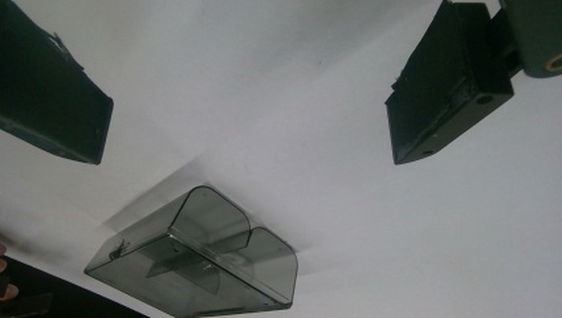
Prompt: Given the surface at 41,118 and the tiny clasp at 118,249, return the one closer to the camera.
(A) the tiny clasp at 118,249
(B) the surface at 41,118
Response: B

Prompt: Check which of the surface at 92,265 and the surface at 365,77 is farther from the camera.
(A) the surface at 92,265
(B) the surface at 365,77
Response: A

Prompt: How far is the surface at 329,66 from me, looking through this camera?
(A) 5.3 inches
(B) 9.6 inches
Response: A

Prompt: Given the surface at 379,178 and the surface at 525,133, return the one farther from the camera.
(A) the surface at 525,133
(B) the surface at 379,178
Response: B

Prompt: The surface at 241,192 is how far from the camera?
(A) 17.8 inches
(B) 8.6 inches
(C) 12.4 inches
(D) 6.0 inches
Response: B

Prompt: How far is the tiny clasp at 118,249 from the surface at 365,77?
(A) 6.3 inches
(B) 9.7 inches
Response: B

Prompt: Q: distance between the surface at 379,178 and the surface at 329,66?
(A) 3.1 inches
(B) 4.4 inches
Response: A

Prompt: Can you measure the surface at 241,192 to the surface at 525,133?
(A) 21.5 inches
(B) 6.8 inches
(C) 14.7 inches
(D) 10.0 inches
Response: B

